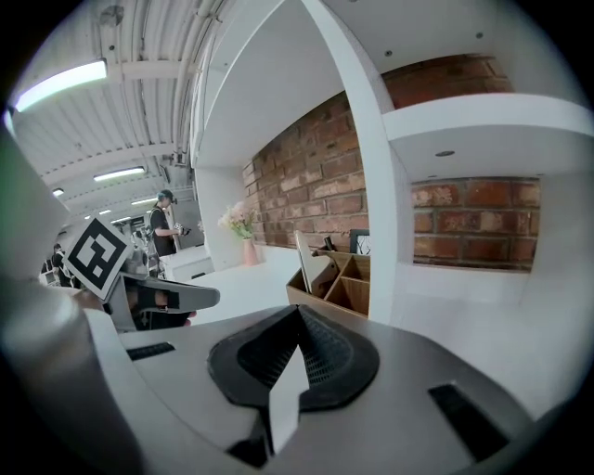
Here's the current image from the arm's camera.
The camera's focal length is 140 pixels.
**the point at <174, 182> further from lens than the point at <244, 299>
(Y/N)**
Y

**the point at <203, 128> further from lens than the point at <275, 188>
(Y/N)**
N

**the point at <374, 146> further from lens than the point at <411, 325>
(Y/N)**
N

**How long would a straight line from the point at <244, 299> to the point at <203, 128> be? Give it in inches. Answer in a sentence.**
My estimate is 21.0 inches.

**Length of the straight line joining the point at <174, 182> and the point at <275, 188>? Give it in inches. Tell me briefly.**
About 145.7 inches apart.

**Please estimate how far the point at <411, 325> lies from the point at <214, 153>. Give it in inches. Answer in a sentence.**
My estimate is 30.3 inches.

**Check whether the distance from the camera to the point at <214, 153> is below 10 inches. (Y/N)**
N

